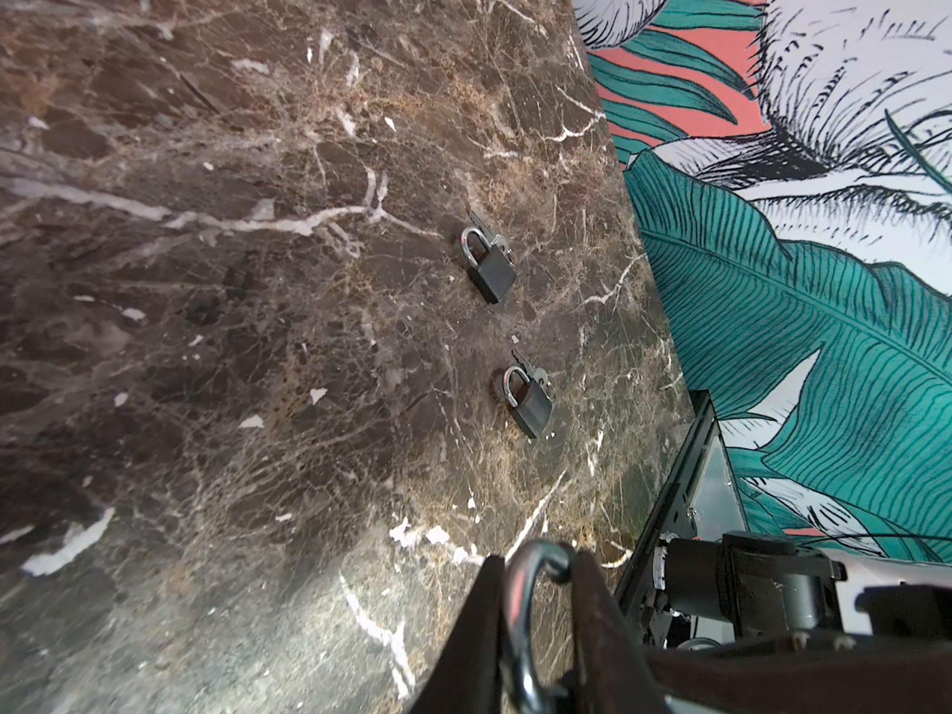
the padlock @ column 491, row 273 camera depth	28.4cm
the padlock @ column 491, row 273 len	5.2cm
